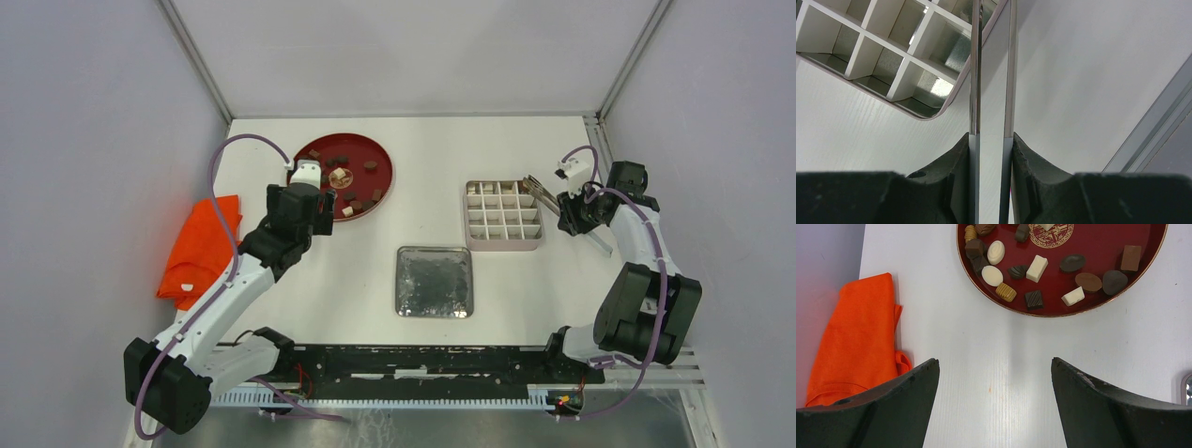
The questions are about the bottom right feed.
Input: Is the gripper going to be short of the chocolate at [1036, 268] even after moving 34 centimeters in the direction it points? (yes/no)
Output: No
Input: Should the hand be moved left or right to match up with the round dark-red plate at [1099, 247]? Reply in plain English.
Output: Compared with the jaws, the round dark-red plate at [1099, 247] is off to the right.
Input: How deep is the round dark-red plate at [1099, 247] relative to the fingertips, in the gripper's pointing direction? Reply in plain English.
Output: Ignoring sideways offset, the round dark-red plate at [1099, 247] is ahead of the fingertips along the gripper's axis by 21.1 centimeters.
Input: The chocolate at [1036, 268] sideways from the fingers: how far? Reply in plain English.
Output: The off-center distance of the chocolate at [1036, 268] from the gripper centerline is 6.3 centimeters right.
